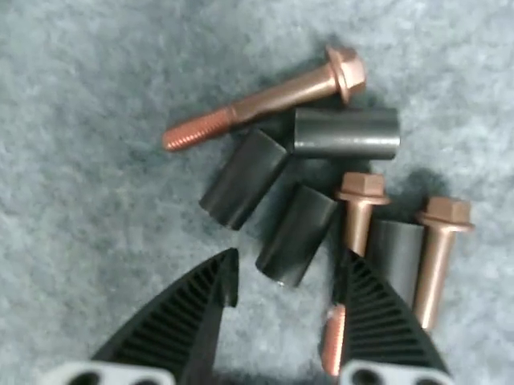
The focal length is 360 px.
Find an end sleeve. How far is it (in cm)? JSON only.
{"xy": [348, 133], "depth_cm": 11.6}
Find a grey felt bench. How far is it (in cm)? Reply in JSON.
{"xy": [96, 96], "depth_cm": 13.7}
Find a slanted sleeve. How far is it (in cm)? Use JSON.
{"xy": [243, 177], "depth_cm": 12.1}
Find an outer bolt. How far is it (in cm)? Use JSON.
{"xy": [265, 101], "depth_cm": 12.3}
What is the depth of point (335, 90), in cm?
12.0
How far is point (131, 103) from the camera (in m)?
0.136
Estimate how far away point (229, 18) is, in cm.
13.1
